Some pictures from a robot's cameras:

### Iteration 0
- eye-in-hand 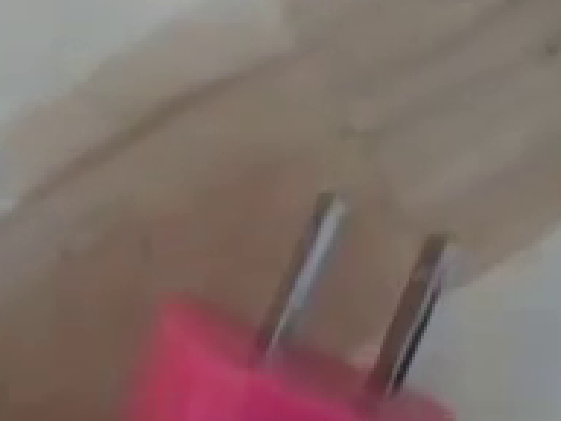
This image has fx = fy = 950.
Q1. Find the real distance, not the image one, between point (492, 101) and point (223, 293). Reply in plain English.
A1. About 1.5 in apart.

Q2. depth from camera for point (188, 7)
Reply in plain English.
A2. It's 4.2 in away.

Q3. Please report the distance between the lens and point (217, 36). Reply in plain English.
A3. Depth: 4.2 in.

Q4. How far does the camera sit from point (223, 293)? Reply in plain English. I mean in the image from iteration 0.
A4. Roughly 4.3 in.

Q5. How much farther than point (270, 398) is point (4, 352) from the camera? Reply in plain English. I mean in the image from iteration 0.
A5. 0.9 in behind.


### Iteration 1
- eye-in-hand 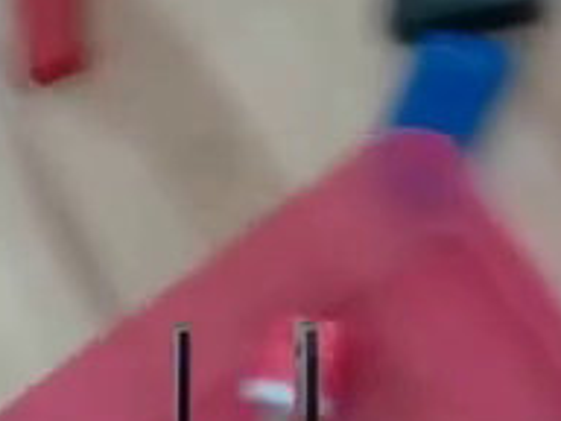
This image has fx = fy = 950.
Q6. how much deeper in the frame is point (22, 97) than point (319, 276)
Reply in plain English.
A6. 4.7 in, approximately.

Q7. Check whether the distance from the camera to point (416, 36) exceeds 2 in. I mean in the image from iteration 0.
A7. Yes


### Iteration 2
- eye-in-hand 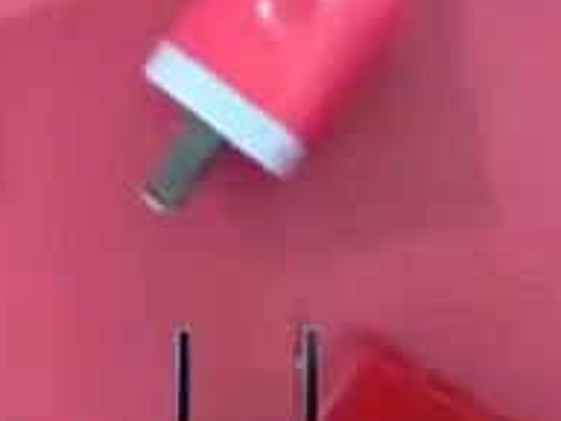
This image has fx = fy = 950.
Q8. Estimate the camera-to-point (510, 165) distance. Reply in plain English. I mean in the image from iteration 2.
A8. I'd say 7.2 in.

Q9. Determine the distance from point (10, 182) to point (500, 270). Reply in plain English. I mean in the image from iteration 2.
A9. 4.0 in

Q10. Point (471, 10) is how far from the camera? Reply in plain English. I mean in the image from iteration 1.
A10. Point (471, 10) sits about 15.5 in away.

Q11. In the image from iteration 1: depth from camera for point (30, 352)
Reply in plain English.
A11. Maybe 17.3 in.

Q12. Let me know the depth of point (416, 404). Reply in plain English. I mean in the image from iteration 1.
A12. Estimated at 14.1 in.

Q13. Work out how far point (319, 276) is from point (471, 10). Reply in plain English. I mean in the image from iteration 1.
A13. Roughly 4.6 in.

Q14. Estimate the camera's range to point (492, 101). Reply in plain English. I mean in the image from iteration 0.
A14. Close to 4.5 in.

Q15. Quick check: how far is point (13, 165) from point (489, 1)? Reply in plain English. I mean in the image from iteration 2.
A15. About 3.9 in apart.

